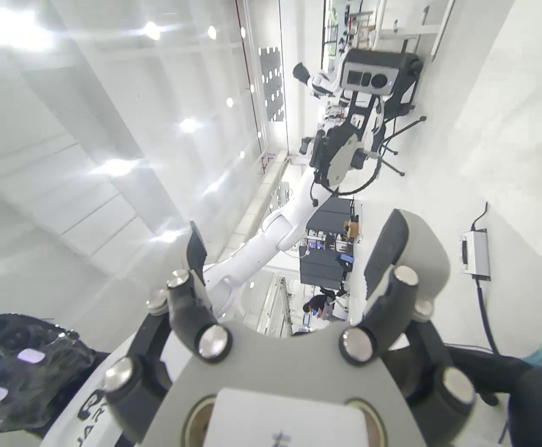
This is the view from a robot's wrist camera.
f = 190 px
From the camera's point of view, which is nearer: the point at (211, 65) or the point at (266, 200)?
the point at (211, 65)
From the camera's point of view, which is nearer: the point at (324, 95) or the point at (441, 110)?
the point at (441, 110)
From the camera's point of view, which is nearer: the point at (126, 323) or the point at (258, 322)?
the point at (126, 323)
